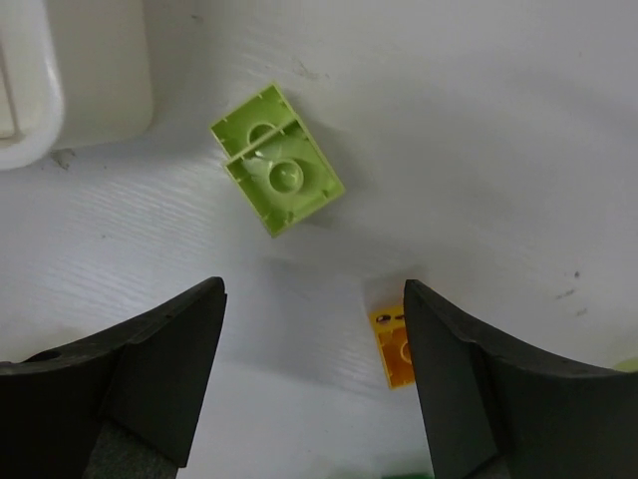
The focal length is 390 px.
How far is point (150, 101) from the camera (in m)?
0.158
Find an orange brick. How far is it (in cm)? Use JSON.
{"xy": [391, 347], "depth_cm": 17.8}
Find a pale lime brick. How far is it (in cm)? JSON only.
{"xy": [277, 161], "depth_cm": 13.8}
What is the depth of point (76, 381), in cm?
6.4
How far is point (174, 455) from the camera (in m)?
0.105
